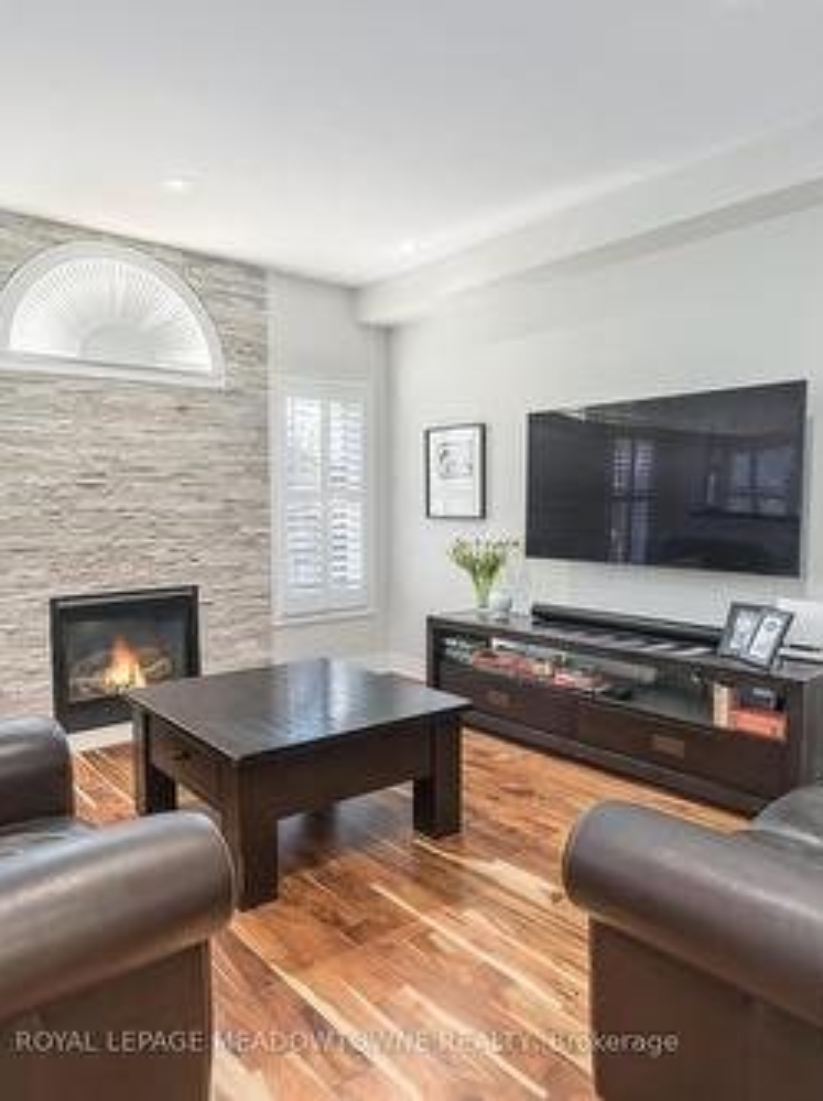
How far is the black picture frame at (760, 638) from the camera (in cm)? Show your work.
Opposite edges: (769, 604), (750, 664)
Real size ≈ 25.8 cm
Size in pixels = sqrt((769 - 750)^2 + (664 - 604)^2) = 63 px
Focal length ≈ 740 px
Distance from the camera = focal length * real size / size in pixels = 740 * 25.8 / 63 = 303.0 cm
